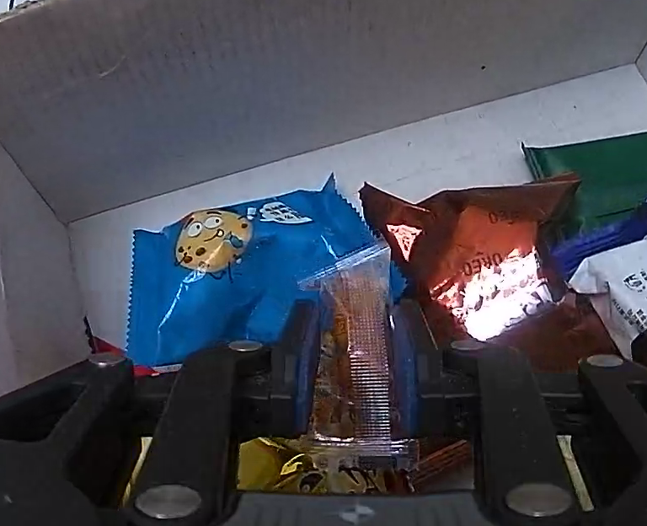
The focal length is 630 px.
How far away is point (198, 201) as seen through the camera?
0.805ft

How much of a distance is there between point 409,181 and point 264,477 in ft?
0.466

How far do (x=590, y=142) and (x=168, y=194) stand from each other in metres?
0.175

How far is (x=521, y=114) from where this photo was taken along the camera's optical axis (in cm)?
26.0

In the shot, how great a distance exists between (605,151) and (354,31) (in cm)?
12.1

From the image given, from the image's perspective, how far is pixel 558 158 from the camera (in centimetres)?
24.1

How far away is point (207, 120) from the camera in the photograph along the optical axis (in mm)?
212

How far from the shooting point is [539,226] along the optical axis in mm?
182

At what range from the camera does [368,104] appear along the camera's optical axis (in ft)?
0.774

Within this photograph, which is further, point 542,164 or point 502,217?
point 542,164

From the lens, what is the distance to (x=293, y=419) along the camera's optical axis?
97mm

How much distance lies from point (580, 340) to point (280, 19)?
0.432 ft

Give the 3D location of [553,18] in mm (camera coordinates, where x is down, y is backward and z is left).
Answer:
(-93, -220, -89)

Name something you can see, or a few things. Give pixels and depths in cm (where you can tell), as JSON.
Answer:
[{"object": "clear sachet", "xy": [358, 346]}, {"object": "gold packet", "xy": [278, 468], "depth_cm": 14.9}]

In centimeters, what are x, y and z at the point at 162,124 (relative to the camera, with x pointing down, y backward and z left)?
(-4.6, -20.7, 5.5)

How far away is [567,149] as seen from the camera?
0.243 m

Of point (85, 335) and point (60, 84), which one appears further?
point (85, 335)

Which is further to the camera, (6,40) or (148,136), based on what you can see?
(148,136)
